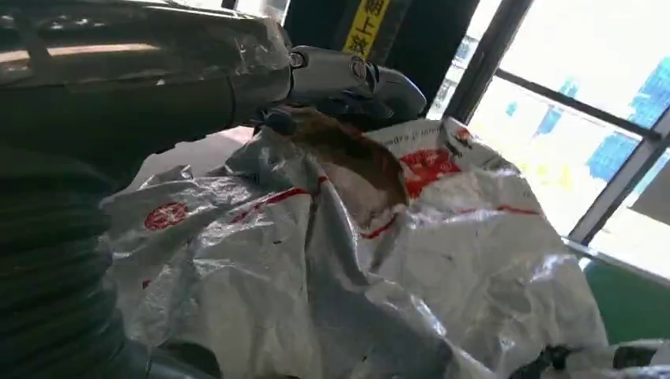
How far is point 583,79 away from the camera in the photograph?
1810 millimetres

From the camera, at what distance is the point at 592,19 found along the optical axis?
1716mm

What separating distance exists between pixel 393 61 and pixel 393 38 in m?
0.017

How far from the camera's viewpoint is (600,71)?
70.29 inches

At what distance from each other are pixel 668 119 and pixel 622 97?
0.223 metres

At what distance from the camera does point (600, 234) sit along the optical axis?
1863 millimetres

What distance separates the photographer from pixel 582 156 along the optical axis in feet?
6.273

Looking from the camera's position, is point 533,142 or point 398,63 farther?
point 533,142

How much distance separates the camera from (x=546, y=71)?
5.979ft

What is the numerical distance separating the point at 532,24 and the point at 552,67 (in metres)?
0.252

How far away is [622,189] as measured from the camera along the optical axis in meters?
1.804

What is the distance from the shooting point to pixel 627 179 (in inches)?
70.48

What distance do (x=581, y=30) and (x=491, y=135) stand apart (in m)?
0.661

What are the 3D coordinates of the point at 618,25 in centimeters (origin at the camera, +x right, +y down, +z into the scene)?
(143.1, -83.6, 171.0)

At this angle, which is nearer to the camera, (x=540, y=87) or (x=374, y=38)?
(x=374, y=38)

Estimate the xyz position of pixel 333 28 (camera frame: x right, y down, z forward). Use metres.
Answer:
(-0.001, -0.134, 0.279)

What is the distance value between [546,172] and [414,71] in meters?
2.064

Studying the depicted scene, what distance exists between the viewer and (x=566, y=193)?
6.493 feet

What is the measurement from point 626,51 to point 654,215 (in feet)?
2.822

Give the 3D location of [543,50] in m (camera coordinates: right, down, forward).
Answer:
(1.107, -0.743, 1.792)
